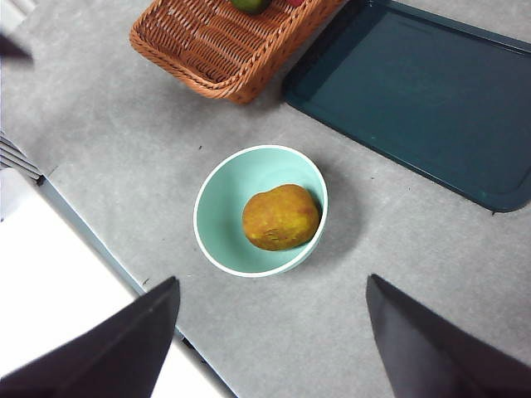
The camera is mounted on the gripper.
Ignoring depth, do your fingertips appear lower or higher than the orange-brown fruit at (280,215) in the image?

Lower.

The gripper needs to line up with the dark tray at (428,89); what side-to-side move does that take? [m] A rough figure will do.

0.15 to the right

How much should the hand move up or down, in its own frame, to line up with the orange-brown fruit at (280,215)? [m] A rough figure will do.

0.06 down

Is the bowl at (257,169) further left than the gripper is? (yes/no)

Yes.

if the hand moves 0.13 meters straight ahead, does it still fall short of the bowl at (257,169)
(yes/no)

Yes.

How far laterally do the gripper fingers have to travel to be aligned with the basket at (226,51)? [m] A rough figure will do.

0.06 to the left

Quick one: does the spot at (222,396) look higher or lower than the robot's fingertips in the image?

Lower.

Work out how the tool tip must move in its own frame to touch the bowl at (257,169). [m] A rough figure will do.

0.01 to the left, 0.03 down, 0.25 forward

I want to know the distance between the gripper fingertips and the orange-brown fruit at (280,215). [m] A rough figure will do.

0.19

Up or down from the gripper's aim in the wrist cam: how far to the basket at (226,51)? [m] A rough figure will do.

0.07 up

